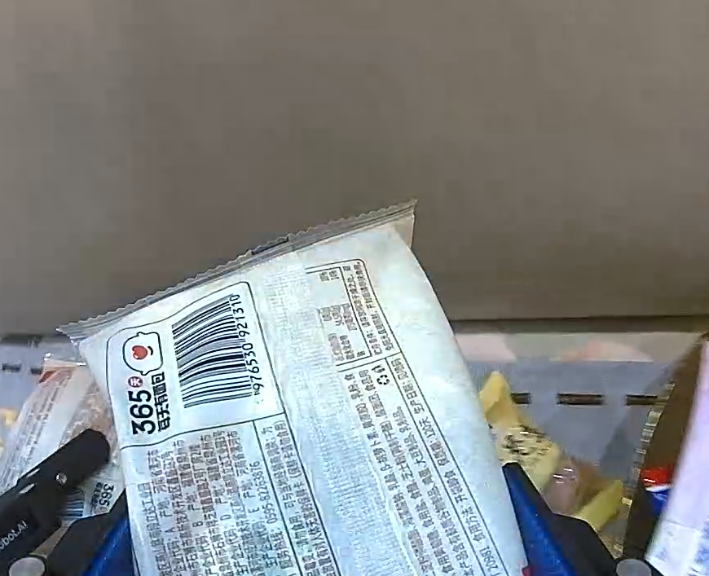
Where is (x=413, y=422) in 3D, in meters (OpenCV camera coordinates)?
(0.012, 0.028, 0.101)

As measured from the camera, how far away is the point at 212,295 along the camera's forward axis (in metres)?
0.12

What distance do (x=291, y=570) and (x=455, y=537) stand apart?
0.106 ft

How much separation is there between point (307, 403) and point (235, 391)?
0.02m

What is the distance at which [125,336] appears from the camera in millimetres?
117

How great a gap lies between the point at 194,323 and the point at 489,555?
0.274 ft

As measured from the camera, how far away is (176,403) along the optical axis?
0.10m

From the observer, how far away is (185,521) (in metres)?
0.09

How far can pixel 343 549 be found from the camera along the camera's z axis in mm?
87

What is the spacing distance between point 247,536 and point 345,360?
4.3cm

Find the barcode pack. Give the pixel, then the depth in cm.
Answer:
(302, 503), 9.2 cm

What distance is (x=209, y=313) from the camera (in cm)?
11.8

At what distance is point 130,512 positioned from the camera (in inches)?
3.54

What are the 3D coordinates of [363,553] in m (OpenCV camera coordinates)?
(0.002, 0.050, 0.086)

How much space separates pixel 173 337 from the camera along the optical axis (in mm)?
114
